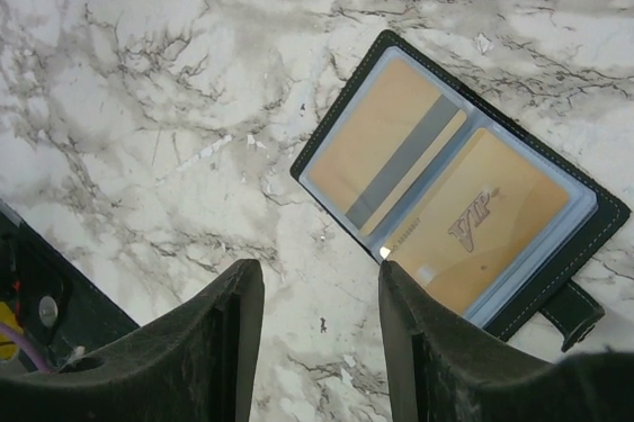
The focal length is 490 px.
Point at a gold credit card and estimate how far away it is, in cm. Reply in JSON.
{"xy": [490, 204], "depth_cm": 23.6}
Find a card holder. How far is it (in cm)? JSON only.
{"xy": [573, 312], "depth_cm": 22.3}
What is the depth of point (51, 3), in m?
0.46
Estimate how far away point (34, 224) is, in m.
0.47
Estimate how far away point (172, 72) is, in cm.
37.2
